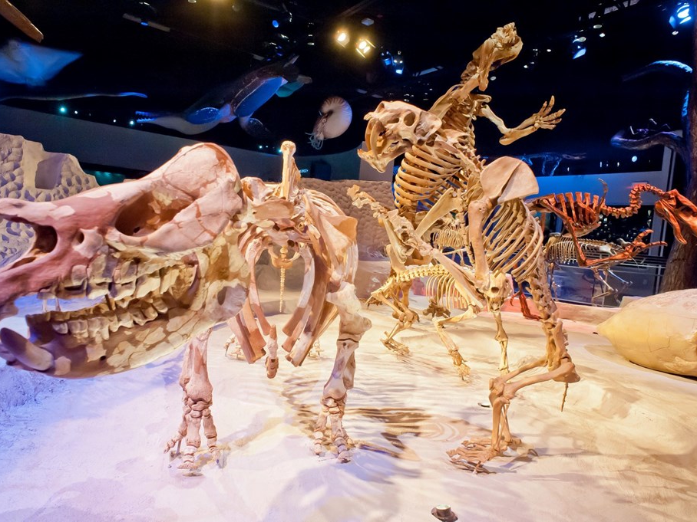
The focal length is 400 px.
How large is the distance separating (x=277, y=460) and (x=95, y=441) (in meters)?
1.21

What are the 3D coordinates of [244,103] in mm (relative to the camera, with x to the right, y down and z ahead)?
(-1421, -2158, 5440)

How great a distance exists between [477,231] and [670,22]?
5807 millimetres

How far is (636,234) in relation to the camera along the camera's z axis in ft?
21.1

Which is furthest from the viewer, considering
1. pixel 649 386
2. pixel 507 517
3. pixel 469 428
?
pixel 649 386

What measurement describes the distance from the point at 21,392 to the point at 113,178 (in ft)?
8.63

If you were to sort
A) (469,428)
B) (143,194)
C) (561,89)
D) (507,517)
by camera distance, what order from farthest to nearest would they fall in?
(561,89) > (469,428) > (507,517) > (143,194)

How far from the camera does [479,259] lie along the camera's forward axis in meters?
2.73

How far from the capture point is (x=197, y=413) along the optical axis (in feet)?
8.03

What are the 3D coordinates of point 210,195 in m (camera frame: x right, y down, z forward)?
(-0.45, -0.22, 1.31)

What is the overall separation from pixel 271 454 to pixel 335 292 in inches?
47.8

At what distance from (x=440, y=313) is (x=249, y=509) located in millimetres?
4414

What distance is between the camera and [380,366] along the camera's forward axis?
4742mm

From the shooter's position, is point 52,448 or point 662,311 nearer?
point 52,448

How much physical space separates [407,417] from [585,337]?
12.8 ft

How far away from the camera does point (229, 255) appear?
61.2 inches

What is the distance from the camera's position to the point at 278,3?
524 centimetres

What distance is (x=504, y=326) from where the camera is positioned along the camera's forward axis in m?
6.38

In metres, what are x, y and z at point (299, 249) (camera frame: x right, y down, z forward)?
(-0.31, -0.07, 2.56)

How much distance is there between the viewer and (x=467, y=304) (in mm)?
4622

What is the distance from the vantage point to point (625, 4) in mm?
5476

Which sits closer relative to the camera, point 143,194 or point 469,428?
point 143,194
